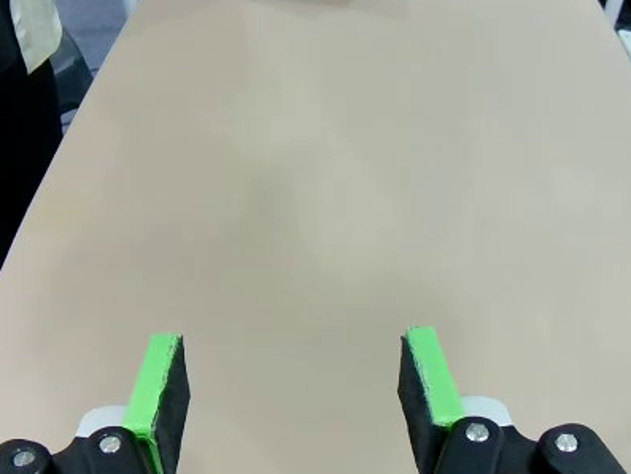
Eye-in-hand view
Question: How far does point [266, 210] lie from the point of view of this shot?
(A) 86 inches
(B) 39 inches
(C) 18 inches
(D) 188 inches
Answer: C

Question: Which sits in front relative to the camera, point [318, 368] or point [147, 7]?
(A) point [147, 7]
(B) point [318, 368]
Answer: B

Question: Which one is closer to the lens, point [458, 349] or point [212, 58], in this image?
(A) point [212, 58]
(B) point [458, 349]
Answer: B

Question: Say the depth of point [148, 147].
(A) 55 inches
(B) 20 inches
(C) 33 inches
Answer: B

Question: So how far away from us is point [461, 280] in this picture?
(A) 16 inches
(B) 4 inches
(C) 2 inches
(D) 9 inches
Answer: A

